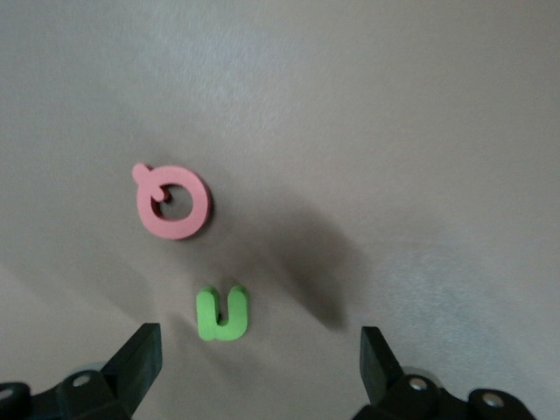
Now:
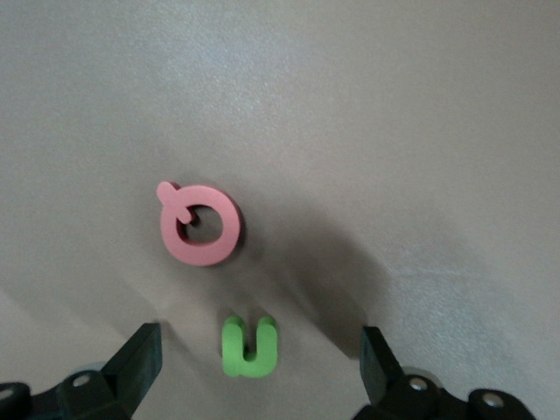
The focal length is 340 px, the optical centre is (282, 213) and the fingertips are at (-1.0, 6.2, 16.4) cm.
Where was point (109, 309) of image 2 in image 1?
[95, 283]
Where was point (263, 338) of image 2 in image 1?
[234, 305]
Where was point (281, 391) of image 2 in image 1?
[253, 353]
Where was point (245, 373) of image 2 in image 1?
[219, 336]
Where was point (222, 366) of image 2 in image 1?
[198, 330]
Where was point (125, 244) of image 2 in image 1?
[107, 223]
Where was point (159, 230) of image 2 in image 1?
[136, 208]
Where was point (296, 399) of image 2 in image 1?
[267, 361]
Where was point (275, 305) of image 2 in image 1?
[244, 275]
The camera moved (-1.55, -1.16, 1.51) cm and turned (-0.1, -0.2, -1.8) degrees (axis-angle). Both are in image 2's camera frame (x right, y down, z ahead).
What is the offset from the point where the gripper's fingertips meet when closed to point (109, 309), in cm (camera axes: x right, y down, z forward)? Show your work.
Same point in image 1: (95, 283)
Lens distortion: small
Without the rotation = (95, 283) rotated by (0.1, 0.2, 1.8) degrees = (95, 276)
Disparity in y = 276 - 309 = -33 px
Pixels from centre = 276 - 213 = 63 px
Depth = (focal length * move down - pixels from centre * move ahead) / disparity = (340 * (-1.16) - 63 * 1.51) / (-33) = (-394.4 - 95.13) / (-33) = -489.53 / (-33) = 14.8 cm
Right of the camera = (x - centre x) * depth / focal length = (109 - 282) * 14.8 / 340 = -7.5 cm
Down from the camera = (y - centre y) * depth / focal length = (309 - 213) * 14.8 / 340 = 4.2 cm
From the fingertips = (right, down, depth) - fingertips = (-7.5, 4.2, 14.8) - (-1.0, 6.2, 16.4) = (-6.5, -2.0, -1.6) cm
Would closing now pinch that exact spot? no
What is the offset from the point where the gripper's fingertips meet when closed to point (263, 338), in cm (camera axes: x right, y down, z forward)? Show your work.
Same point in image 1: (234, 305)
Lens distortion: small
Without the rotation = (234, 305) rotated by (0.1, 0.2, 1.8) degrees = (232, 303)
Disparity in y = 303 - 338 = -35 px
Pixels from centre = 303 - 213 = 90 px
Depth = (focal length * move down - pixels from centre * move ahead) / disparity = (340 * (-1.16) - 90 * 1.51) / (-35) = (-394.4 - 135.9) / (-35) = -530.3 / (-35) = 15.2 cm
Right of the camera = (x - centre x) * depth / focal length = (263 - 282) * 15.2 / 340 = -0.8 cm
Down from the camera = (y - centre y) * depth / focal length = (338 - 213) * 15.2 / 340 = 5.6 cm
From the fingertips = (right, down, depth) - fingertips = (-0.8, 5.6, 15.2) - (-1.0, 6.2, 16.4) = (0.2, -0.6, -1.2) cm
Would closing now pinch that exact spot? yes
